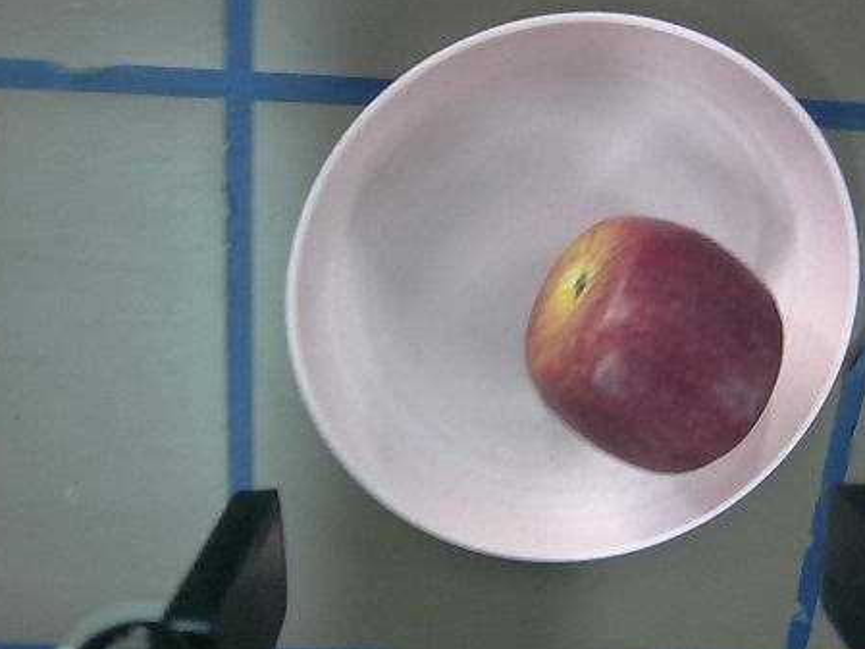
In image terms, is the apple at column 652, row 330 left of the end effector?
No
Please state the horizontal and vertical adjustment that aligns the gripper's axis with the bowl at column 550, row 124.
Shift 7 millimeters to the right and 64 millimeters up.
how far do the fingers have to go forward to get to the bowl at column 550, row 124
I'd say 171 millimeters.
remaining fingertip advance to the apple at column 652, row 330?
Roughly 106 millimeters ahead of the tips.
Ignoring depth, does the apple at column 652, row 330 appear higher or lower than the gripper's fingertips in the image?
The apple at column 652, row 330 is higher in the image.
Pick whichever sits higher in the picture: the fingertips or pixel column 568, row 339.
Pixel column 568, row 339 is higher in the picture.
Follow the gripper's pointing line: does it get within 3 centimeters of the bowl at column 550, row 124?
No
